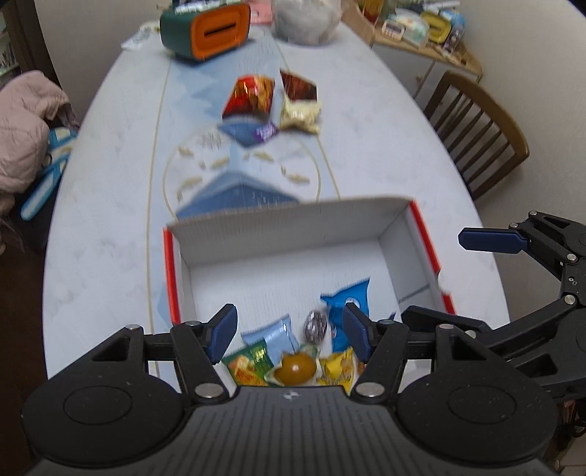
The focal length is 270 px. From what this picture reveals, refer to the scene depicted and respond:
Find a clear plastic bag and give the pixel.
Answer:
[307,18]

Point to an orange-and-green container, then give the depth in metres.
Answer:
(206, 29), 0.459 metres

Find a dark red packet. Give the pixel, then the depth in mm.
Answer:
[299,85], 446 mm

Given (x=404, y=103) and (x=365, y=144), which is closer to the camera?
(x=365, y=144)

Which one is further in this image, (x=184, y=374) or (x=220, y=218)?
(x=220, y=218)

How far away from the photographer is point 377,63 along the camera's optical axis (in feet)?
2.156

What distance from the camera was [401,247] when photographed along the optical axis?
339mm

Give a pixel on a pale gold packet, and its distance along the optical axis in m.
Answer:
(300, 116), 0.438 m

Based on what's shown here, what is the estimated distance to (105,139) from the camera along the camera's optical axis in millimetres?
410

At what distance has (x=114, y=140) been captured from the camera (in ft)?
1.350

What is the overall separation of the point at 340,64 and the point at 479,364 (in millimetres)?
766

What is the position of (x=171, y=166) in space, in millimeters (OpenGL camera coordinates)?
(-191, 127, -403)

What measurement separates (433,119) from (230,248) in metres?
1.108

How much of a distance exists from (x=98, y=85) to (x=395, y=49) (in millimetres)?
1254

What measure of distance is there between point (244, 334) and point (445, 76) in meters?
1.110

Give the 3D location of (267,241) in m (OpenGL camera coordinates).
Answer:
(-0.027, 0.004, -0.327)

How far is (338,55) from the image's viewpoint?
640 mm

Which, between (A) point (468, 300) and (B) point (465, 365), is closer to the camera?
(B) point (465, 365)

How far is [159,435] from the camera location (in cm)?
4.1

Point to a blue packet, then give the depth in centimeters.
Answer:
(240, 132), 45.2 centimeters

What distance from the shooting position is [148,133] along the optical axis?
1.401 feet

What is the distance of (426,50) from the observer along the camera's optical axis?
0.769m

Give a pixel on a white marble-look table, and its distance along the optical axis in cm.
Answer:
[109,227], 34.5 cm
